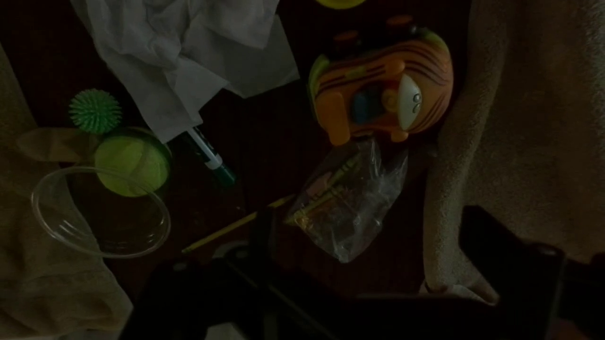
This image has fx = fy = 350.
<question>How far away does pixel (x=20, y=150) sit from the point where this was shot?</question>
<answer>331 millimetres</answer>
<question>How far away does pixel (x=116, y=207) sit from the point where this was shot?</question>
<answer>388 millimetres</answer>
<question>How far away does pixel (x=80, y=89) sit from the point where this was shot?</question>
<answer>308 millimetres</answer>
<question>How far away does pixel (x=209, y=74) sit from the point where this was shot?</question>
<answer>281 millimetres</answer>
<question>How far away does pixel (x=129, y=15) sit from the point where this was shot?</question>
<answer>263 millimetres</answer>
